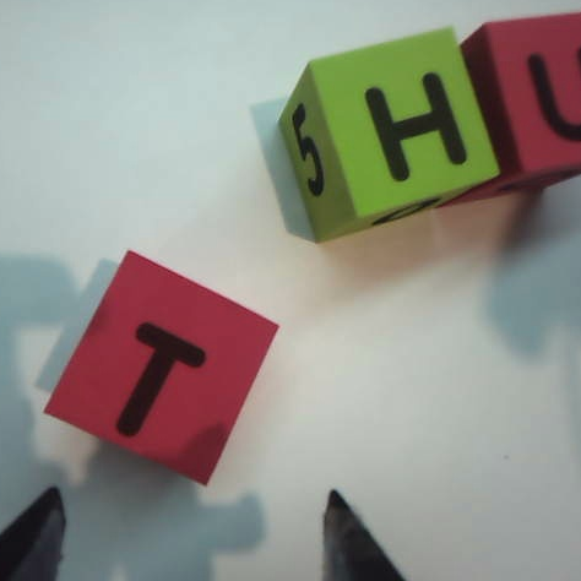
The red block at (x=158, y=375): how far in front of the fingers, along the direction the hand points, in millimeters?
In the pointing direction, the distance still to close between the jaws and the red block at (x=158, y=375) is 61 mm.
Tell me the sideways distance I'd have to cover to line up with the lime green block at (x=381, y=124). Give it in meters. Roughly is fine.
The sideways correction needed to align the end effector with the lime green block at (x=381, y=124) is 0.05 m to the right.
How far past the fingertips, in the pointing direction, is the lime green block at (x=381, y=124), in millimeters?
The forward distance from the fingertips along the gripper's axis to the lime green block at (x=381, y=124) is 113 mm.
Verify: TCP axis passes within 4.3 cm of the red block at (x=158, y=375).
Yes.
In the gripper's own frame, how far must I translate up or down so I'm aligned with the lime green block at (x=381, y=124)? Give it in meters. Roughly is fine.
The TCP, moving up or down in the end effector's frame to center on the lime green block at (x=381, y=124), needs to go 0.04 m up.
